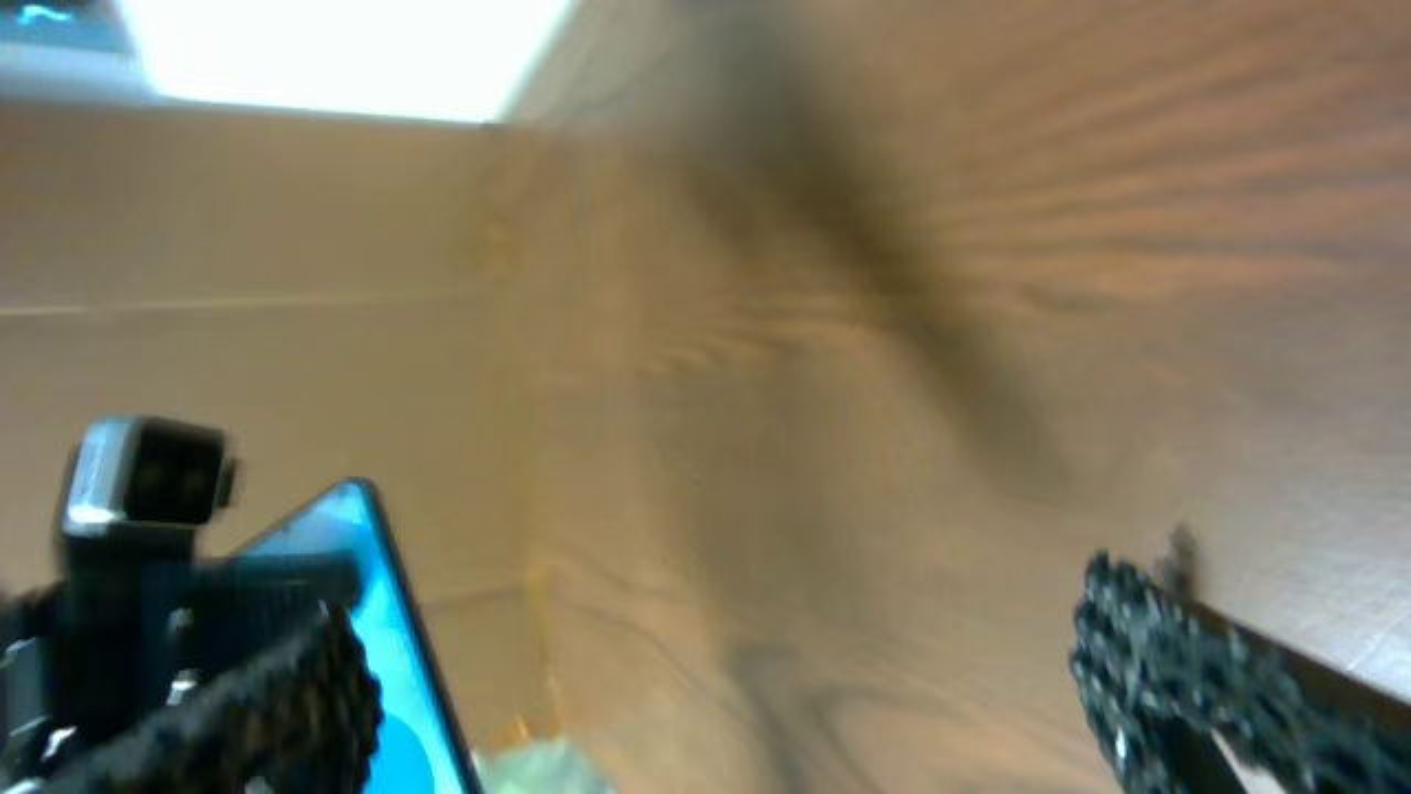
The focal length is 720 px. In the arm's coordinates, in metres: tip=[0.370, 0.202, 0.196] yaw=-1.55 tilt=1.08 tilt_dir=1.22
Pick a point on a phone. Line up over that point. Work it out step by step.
Phone: at (340, 526)
Spot straight below the gripper: (1344, 487)
Offset right in the image ~ -0.198 m
Offset up in the image ~ -0.028 m
Image right, in the arm's axes = (cos(yaw), sin(yaw)) = (cos(-1.55), sin(-1.55)) = (0.021, -1.000)
Image up, in the arm's axes = (-sin(yaw), cos(yaw)) = (1.000, 0.021)
Move = offset right * image right + offset up * image up = -0.198 * (0.021, -1.000) + (-0.028) * (1.000, 0.021) = (-0.032, 0.197) m
Goal = tip + move = (0.370, 0.202) + (-0.032, 0.197) = (0.338, 0.399) m
Distance to move = sqrt((-0.032)**2 + 0.197**2) = 0.200 m
Lined up to begin with (within 0.02 m)? 0.200 >= 0.02, so no
